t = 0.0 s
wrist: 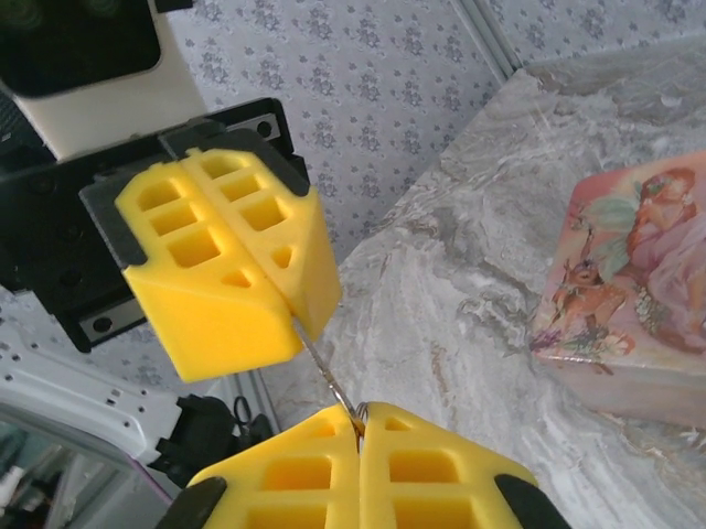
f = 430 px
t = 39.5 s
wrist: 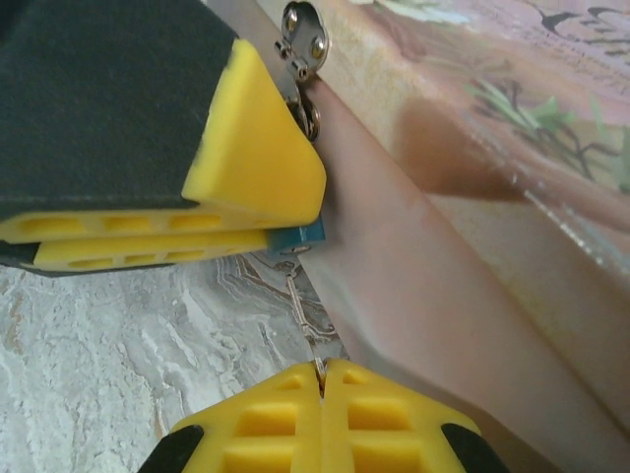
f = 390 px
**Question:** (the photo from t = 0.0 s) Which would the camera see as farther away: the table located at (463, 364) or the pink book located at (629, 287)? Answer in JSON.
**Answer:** {"answer": "table"}

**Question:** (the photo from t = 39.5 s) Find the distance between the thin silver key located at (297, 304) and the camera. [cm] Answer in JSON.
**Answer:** {"answer_cm": 18.2}

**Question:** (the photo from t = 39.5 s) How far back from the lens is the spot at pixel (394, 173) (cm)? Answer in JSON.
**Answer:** {"answer_cm": 8.0}

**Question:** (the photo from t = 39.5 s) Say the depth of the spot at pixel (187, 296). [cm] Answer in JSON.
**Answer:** {"answer_cm": 19.0}

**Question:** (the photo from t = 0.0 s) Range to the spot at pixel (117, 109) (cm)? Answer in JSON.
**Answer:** {"answer_cm": 13.2}

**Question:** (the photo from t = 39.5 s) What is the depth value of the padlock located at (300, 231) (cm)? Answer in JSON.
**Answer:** {"answer_cm": 9.6}

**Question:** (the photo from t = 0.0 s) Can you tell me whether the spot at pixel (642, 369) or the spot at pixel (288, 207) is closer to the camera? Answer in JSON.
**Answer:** {"answer": "spot at pixel (288, 207)"}

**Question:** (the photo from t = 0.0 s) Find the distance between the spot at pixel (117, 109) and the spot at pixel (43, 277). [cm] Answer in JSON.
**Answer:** {"answer_cm": 5.6}

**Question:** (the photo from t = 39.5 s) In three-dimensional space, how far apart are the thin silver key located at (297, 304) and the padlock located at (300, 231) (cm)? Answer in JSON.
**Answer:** {"answer_cm": 9.1}

